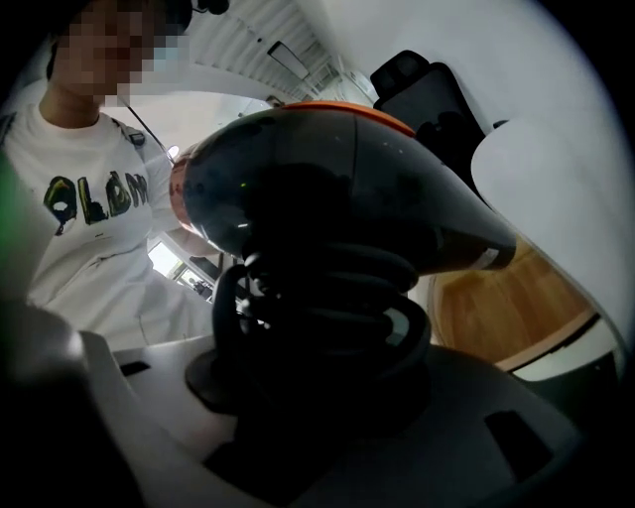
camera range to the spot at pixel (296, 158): 72 millimeters.
